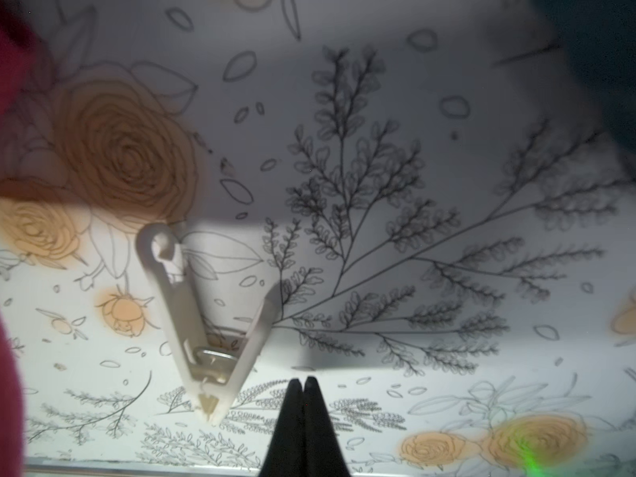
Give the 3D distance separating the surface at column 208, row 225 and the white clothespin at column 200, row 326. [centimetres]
3.9 cm
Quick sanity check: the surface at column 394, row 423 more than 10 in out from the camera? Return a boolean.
false
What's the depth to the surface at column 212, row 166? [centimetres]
7.0 cm
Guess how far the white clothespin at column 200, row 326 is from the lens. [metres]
0.095 m
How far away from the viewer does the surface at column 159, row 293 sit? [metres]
0.083 m
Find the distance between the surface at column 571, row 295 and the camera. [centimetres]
8.5 cm
